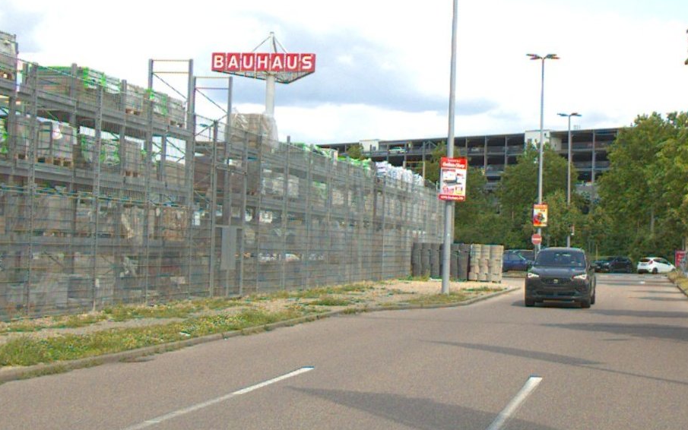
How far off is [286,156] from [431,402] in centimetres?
2359

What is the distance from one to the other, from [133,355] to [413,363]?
13.0 ft

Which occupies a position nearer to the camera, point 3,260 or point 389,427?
point 389,427

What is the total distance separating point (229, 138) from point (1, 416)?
72.0ft

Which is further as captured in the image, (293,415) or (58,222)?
(58,222)

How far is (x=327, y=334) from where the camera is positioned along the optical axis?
22.1 meters

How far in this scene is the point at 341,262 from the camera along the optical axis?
42.3m

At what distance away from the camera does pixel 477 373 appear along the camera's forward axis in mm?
15096

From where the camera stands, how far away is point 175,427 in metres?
10.3

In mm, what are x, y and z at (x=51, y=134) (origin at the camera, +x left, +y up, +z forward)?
(5369, 1423, 22741)

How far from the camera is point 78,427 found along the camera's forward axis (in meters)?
10.3

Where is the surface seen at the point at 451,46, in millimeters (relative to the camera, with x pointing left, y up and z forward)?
(-3290, 4909, 37377)

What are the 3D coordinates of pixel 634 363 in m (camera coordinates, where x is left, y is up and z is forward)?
(-4.04, -1.98, 16.96)

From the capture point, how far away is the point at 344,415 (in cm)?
1116

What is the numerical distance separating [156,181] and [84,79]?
179 inches

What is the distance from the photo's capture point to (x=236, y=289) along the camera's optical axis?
31404 millimetres

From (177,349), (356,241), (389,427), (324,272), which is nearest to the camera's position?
(389,427)

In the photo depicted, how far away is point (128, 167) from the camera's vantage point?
2642 cm

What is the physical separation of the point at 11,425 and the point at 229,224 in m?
20.2

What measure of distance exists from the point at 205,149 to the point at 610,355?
13395 mm

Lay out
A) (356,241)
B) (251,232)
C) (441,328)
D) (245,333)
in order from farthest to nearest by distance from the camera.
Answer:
(356,241) → (251,232) → (441,328) → (245,333)

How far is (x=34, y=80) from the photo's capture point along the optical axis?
20.8 meters

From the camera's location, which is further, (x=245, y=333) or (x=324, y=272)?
(x=324, y=272)
